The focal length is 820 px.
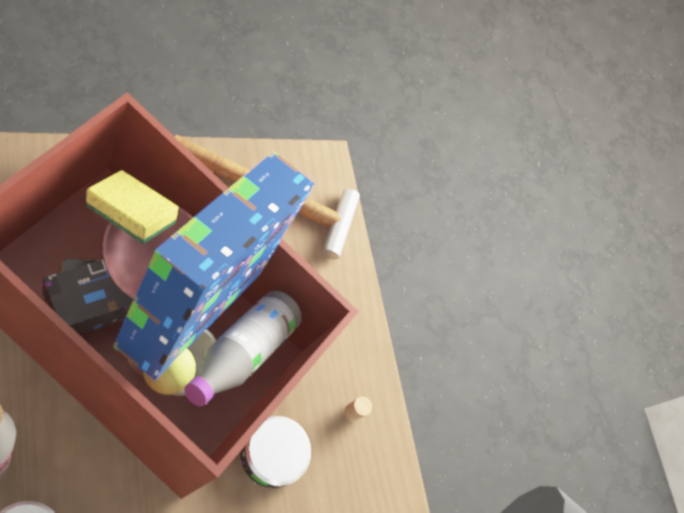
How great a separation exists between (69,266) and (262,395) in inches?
11.64

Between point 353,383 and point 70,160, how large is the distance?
1.554ft

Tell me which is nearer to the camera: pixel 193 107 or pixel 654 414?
pixel 193 107

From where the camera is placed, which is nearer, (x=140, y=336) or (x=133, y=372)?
(x=140, y=336)

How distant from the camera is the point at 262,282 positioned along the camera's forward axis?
1056 millimetres

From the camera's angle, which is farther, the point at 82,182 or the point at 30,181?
the point at 82,182

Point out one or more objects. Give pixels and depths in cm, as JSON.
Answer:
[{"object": "sponge", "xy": [131, 207], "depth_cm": 92.2}, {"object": "cylinder", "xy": [357, 408], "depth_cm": 107.8}, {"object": "can", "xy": [276, 453], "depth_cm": 101.2}, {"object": "box", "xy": [86, 297], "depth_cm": 94.4}]

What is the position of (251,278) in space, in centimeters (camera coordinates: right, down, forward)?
(-10.7, 2.6, 97.0)

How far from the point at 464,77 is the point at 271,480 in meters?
1.617

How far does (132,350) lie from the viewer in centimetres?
84.7

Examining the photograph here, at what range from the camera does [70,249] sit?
3.421ft

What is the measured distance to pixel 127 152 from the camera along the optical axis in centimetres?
104.6

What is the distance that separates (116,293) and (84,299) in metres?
0.036

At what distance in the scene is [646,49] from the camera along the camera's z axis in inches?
107.21

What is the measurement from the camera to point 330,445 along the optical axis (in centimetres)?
108.1

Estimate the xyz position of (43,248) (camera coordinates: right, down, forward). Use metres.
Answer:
(-0.378, -0.010, 1.029)

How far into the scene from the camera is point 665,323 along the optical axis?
227.5cm

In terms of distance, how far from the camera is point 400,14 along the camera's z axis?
2.344 meters
